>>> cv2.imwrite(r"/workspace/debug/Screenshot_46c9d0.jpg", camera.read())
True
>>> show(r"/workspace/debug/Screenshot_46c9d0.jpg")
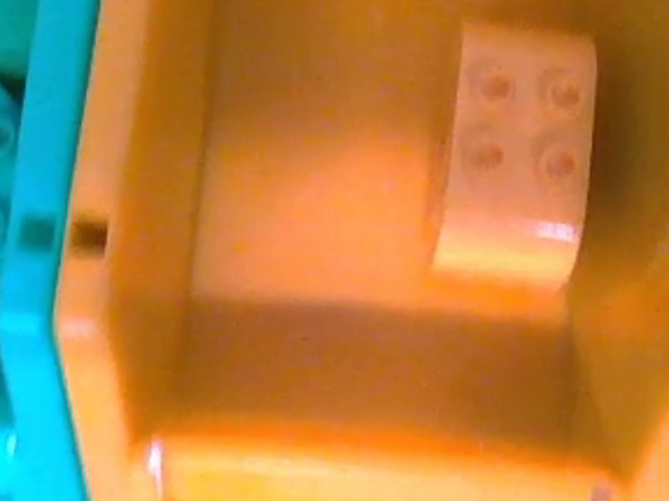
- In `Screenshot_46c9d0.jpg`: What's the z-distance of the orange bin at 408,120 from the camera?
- Approximately 243 mm.
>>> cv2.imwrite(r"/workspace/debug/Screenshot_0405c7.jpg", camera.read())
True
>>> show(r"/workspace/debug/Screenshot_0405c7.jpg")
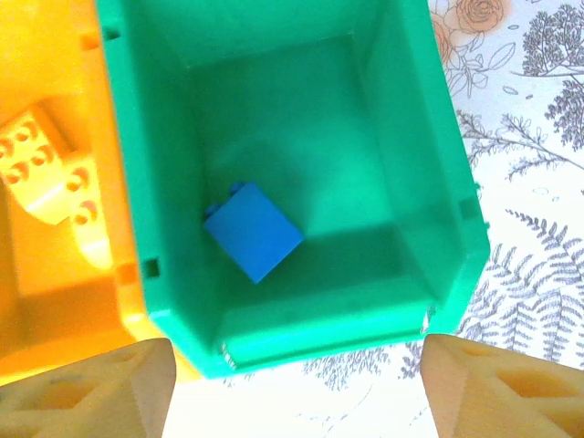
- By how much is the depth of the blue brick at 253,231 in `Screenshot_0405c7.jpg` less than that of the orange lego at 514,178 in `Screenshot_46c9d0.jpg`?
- 31 mm.
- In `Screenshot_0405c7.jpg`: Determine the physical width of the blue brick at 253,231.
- Approximately 39 mm.
